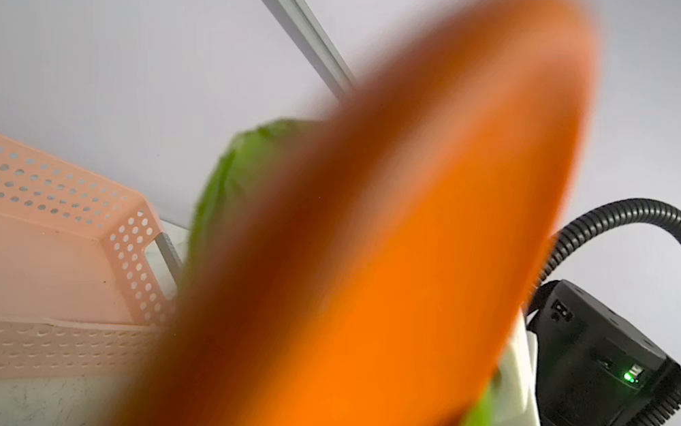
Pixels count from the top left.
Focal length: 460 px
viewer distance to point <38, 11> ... 51.7 centimeters
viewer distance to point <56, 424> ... 39.9 centimeters
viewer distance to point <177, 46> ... 62.6 centimeters
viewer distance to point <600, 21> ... 81.2 centimeters
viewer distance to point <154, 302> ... 55.7 centimeters
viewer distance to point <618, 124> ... 76.9 centimeters
